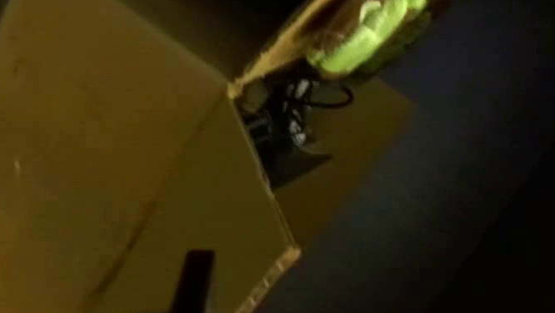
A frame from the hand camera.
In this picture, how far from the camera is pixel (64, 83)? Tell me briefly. Depth: 287mm.
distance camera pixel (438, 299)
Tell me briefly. Depth: 659mm.
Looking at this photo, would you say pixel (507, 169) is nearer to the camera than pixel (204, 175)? No.
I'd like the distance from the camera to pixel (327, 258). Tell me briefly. 672mm.
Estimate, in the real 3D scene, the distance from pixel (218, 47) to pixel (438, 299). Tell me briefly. They're about 466mm apart.
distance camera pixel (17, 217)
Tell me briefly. Maybe 307mm.
